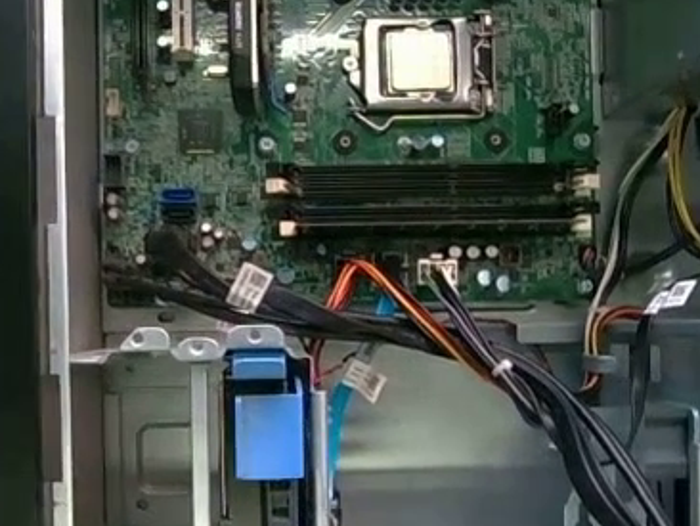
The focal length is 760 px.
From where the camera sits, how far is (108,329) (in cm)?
37.1

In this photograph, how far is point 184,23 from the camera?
0.370 m

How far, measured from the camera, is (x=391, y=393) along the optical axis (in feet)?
1.293

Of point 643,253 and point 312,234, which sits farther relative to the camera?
point 643,253

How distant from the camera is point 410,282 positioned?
0.375 m

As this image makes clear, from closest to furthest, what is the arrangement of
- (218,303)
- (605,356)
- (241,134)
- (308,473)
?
1. (308,473)
2. (218,303)
3. (605,356)
4. (241,134)

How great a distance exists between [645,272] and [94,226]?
0.278m

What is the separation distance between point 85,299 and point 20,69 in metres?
0.138

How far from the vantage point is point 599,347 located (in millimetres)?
367

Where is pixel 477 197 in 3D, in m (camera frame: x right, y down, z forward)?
(0.062, -0.031, 0.386)

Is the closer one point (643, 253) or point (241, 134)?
point (241, 134)

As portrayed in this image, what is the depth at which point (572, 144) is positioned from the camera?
39.6 centimetres

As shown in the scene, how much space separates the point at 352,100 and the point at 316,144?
29 mm

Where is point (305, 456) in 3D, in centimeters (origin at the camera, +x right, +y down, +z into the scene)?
(-1.4, 6.2, 23.7)

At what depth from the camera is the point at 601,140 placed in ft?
1.347

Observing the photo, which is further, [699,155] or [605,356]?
[699,155]

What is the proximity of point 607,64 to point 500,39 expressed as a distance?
2.24 inches

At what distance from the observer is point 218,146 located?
0.376m

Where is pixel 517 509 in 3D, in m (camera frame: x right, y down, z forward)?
(0.087, 0.130, 0.395)

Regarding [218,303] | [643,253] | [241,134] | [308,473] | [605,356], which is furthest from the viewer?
[643,253]

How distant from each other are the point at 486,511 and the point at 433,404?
0.206 feet

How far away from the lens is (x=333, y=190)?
1.225 feet

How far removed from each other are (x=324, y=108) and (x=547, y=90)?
0.113 meters
